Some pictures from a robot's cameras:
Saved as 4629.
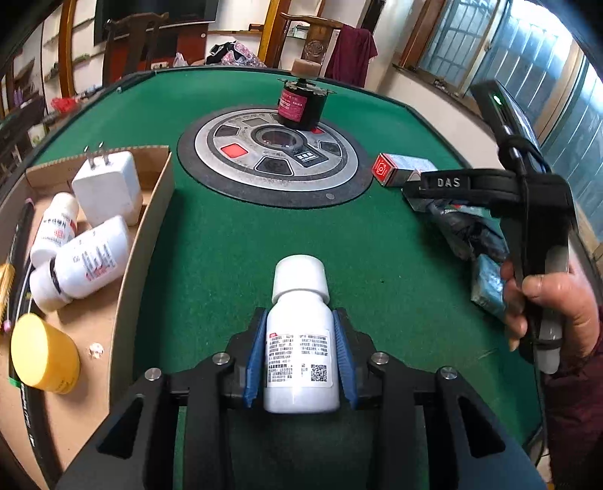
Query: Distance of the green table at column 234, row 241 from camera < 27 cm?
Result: Yes.
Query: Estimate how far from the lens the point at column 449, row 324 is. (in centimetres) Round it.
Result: 15
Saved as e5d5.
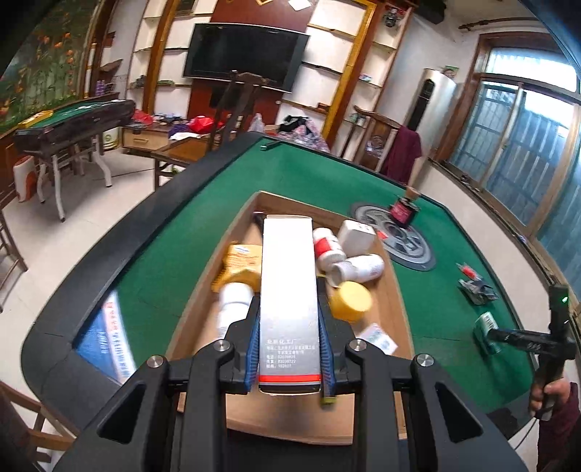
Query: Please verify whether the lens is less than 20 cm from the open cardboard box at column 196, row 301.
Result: Yes.
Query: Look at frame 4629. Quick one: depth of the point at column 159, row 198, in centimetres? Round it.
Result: 13
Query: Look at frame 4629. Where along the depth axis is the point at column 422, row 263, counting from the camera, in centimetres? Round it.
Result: 19
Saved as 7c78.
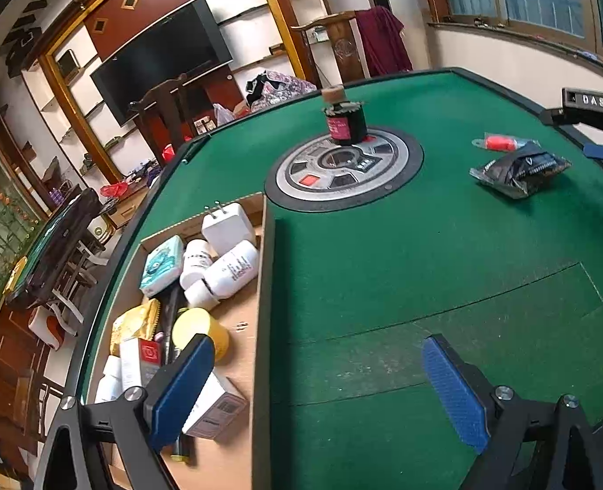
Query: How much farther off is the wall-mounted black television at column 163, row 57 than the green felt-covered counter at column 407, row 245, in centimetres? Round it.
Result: 137
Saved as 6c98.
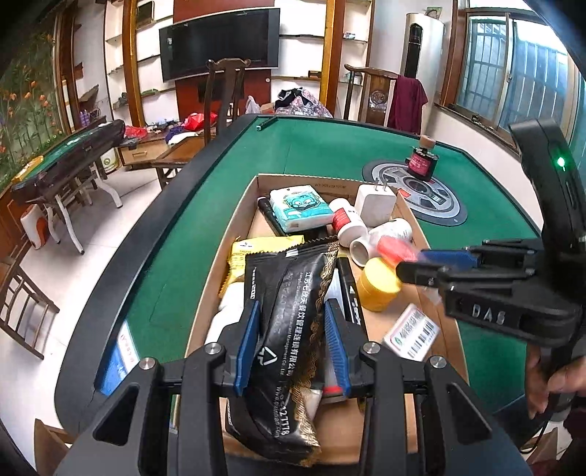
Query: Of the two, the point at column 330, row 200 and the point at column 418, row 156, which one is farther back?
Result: point at column 418, row 156
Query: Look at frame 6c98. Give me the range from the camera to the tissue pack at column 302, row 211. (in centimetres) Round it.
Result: 24
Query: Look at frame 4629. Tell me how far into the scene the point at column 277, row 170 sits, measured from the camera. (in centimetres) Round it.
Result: 21
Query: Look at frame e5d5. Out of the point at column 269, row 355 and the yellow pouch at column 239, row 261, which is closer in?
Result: point at column 269, row 355
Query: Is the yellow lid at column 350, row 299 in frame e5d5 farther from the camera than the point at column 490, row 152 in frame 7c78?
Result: No.
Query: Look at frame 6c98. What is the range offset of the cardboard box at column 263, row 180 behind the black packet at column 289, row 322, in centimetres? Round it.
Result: 19
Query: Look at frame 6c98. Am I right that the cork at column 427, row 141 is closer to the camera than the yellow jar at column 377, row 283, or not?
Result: No.
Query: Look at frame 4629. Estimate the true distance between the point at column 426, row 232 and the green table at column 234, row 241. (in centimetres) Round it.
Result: 18
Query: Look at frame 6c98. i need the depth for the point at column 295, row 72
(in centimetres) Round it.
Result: 173
